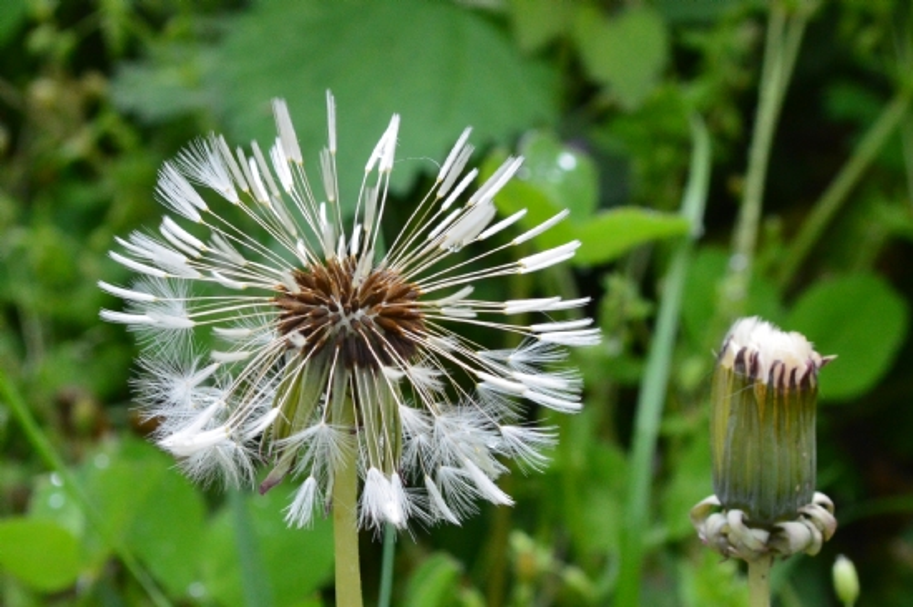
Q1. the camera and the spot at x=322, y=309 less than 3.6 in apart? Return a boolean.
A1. False

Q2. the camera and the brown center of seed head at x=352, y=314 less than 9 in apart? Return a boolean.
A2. True

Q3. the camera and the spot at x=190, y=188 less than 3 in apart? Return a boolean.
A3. False

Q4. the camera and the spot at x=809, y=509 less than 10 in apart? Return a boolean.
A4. True

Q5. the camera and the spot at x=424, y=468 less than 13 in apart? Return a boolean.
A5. True

